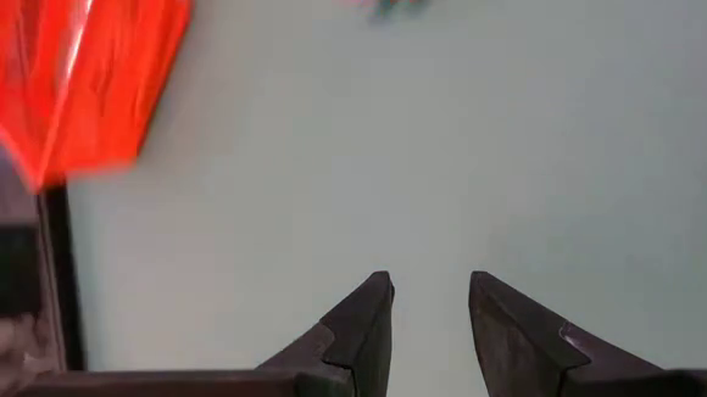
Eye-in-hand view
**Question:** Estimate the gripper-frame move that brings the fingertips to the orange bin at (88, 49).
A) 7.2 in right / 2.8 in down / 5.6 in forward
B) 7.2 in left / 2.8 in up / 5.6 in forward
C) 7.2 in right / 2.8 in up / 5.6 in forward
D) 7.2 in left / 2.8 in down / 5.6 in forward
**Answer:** B) 7.2 in left / 2.8 in up / 5.6 in forward

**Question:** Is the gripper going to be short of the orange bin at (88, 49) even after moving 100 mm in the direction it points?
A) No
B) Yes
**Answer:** B) Yes

